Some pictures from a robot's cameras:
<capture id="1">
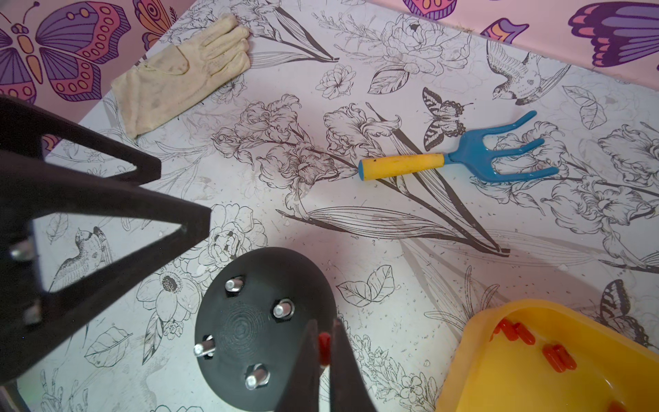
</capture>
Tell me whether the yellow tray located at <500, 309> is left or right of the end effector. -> Right.
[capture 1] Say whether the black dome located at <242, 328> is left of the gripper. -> Yes.
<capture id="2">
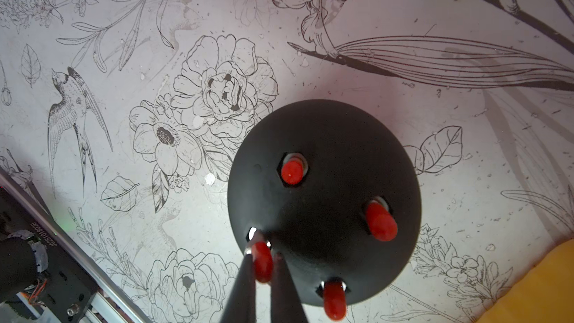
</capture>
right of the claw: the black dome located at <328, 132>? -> Yes.
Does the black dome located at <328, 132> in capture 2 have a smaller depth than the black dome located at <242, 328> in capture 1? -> Yes.
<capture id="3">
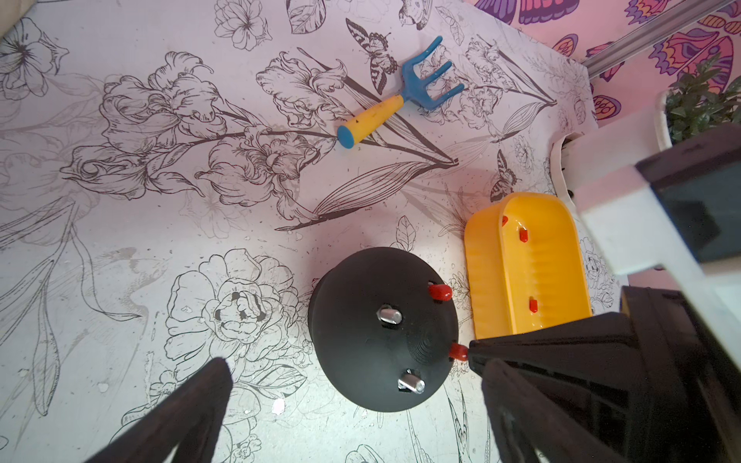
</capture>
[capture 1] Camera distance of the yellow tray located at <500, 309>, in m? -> 0.187 metres.
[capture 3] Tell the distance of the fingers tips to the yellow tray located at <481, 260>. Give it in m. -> 0.272 metres.
